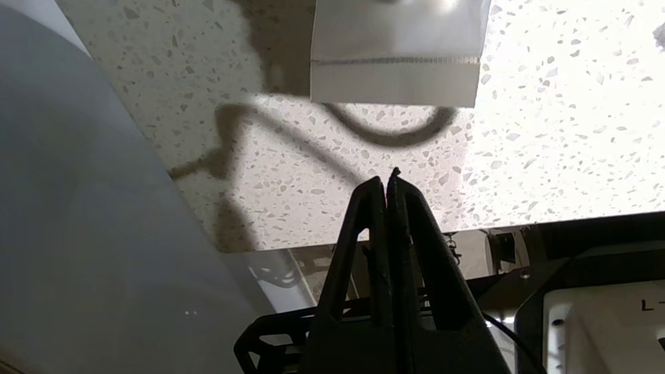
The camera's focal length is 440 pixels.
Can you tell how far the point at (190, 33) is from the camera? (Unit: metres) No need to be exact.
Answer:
About 0.18 m from the camera.
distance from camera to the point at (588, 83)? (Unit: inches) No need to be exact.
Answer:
7 in or so.
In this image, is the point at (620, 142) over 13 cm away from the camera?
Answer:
yes
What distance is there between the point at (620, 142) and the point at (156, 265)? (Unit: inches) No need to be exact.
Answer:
My estimate is 48 in.
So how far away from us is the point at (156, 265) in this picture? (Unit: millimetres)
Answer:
Looks like 1227 mm.
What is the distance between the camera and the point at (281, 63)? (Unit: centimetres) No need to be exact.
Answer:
Approximately 19 cm.
